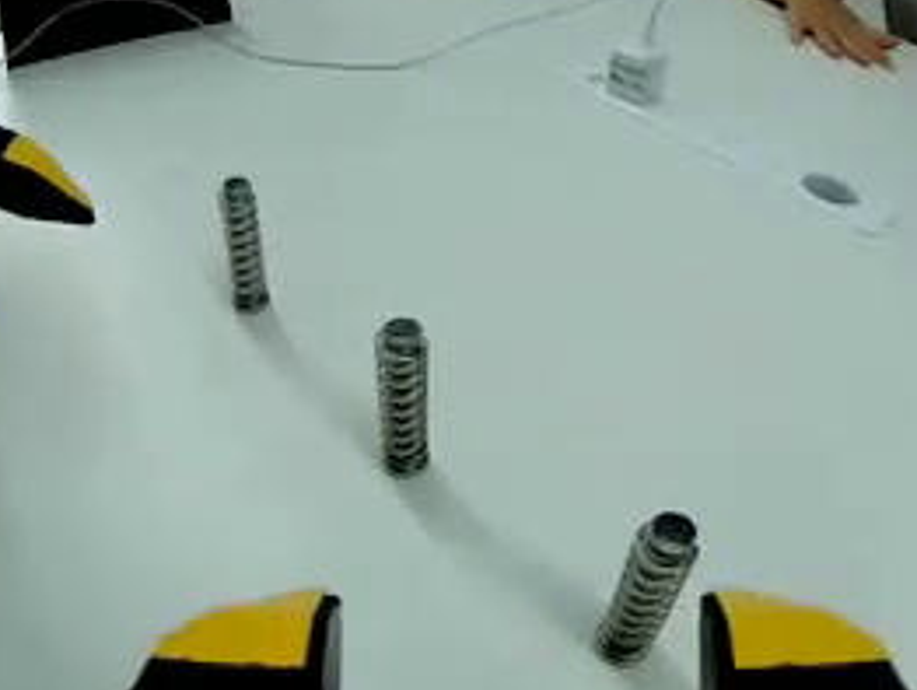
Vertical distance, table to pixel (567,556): 0.0 centimeters.
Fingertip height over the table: 7.3 centimeters.
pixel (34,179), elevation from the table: 6.9 centimeters.
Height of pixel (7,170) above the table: 7.4 centimeters.
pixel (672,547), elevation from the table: 5.7 centimeters.
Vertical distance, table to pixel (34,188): 6.6 centimeters.
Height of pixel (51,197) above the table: 6.2 centimeters.
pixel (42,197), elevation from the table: 6.2 centimeters.
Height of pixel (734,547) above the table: 0.0 centimeters.
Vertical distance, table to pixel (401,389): 3.9 centimeters.
